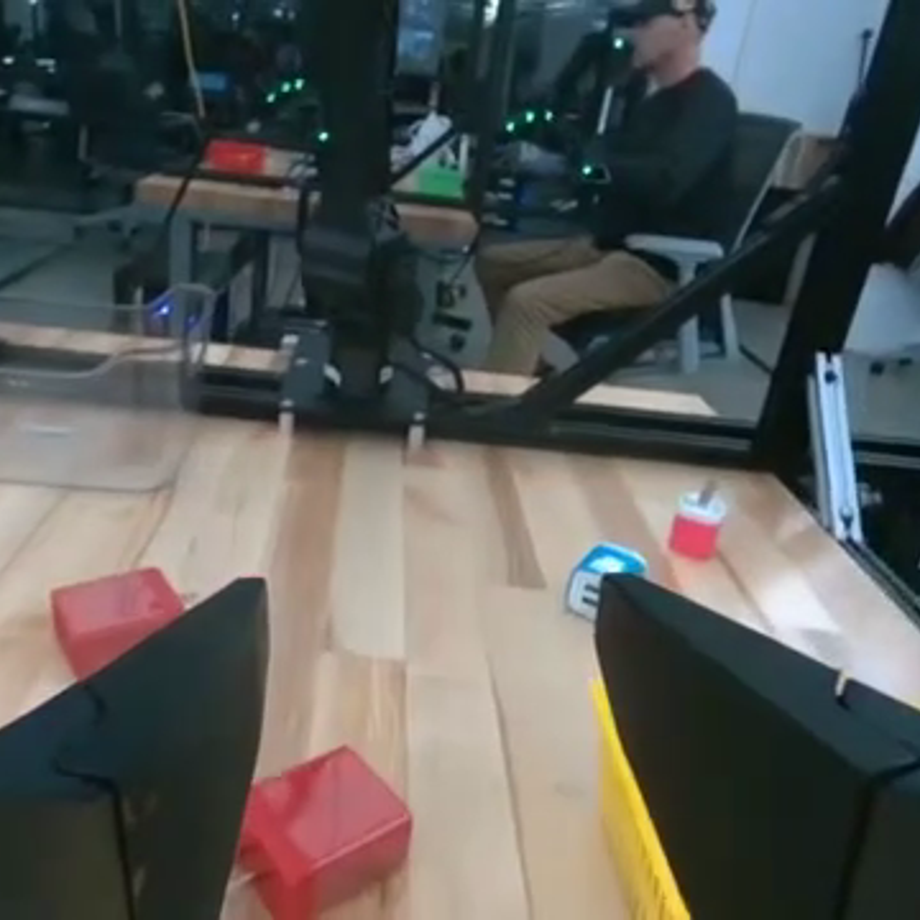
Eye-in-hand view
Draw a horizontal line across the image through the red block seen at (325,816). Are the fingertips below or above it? above
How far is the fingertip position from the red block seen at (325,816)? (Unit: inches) 8.9
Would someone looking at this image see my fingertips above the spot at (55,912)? yes
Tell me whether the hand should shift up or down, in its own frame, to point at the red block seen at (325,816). down
